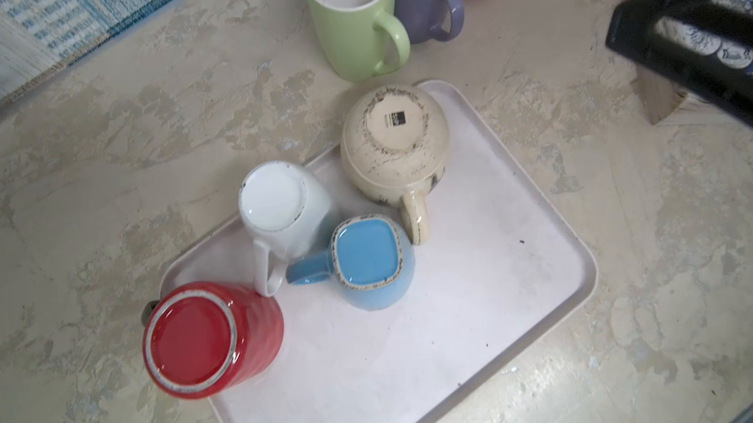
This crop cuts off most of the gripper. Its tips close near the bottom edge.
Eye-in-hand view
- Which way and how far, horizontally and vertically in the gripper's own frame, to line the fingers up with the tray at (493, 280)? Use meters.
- right by 0.122 meters, down by 0.083 meters
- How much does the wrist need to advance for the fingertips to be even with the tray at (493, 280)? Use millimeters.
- 195 millimeters
